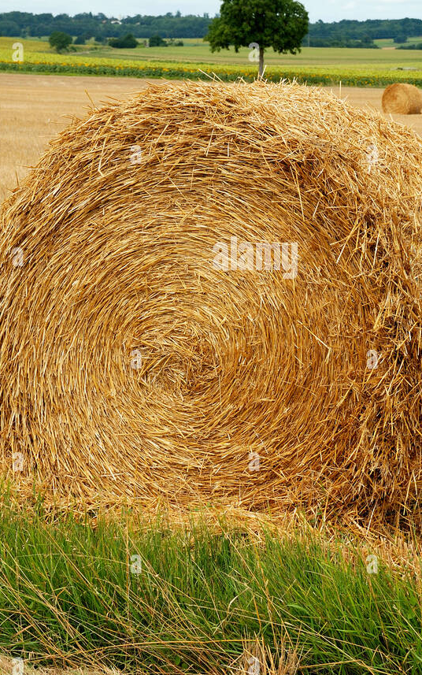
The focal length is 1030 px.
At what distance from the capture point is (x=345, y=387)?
16.0ft

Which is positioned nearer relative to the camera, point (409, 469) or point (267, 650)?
point (267, 650)

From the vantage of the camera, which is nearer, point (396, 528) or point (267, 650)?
point (267, 650)

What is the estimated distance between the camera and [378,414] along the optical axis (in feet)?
15.9

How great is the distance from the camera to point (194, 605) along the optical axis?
12.8 feet

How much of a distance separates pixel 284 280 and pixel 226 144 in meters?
0.73

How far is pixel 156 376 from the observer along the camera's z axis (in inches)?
212

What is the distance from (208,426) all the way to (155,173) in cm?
131

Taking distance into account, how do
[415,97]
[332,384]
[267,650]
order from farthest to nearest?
[415,97] → [332,384] → [267,650]

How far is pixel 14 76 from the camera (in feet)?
171

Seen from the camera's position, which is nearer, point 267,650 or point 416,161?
point 267,650

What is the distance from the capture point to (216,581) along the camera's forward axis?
13.3 feet

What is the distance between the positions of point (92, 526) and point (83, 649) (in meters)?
1.01

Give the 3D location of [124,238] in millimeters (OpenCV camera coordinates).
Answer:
(-447, -516, 5367)

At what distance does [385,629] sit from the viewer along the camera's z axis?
3.62 metres

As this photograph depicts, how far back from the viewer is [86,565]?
4.12m

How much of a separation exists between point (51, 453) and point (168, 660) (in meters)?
2.00

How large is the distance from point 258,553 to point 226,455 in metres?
1.01

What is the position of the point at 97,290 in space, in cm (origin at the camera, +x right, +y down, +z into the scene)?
(-59, -25, 542)

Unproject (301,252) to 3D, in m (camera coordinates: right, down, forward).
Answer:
(0.44, -0.41, 4.98)

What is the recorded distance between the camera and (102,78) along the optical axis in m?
55.7

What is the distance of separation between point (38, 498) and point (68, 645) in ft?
4.46

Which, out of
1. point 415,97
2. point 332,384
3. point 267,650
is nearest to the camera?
point 267,650
